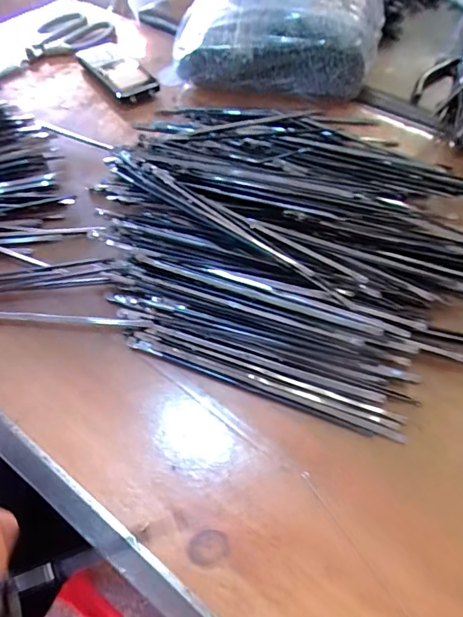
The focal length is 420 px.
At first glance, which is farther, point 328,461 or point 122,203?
point 122,203

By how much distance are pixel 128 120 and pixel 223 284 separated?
10.93 inches

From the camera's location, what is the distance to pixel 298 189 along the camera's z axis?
32.0 cm

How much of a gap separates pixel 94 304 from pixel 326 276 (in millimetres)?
174

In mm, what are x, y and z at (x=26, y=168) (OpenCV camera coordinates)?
(-194, -133, 393)

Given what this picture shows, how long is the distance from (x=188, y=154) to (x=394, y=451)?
26.4 centimetres

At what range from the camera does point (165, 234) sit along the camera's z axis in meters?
0.321

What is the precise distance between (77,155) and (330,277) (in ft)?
0.925

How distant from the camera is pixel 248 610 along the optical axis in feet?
0.695

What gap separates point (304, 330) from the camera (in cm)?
29.0

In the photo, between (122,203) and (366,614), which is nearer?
(366,614)

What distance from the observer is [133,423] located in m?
0.268

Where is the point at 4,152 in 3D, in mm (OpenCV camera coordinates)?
(-220, -151, 401)

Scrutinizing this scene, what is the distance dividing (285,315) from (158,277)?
0.099 meters

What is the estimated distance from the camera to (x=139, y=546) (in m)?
0.226

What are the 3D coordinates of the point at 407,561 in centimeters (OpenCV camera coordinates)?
(9.3, 13.3, 22.1)

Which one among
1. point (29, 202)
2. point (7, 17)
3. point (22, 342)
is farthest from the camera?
point (7, 17)

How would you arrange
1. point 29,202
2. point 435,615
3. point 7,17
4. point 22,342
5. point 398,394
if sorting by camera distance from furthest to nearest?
point 7,17
point 29,202
point 22,342
point 398,394
point 435,615

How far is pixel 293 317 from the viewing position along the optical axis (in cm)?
29.3

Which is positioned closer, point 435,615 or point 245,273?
point 435,615

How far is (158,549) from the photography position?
0.226m

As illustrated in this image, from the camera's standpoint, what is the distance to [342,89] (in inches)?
18.04

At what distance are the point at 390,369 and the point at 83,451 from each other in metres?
0.205
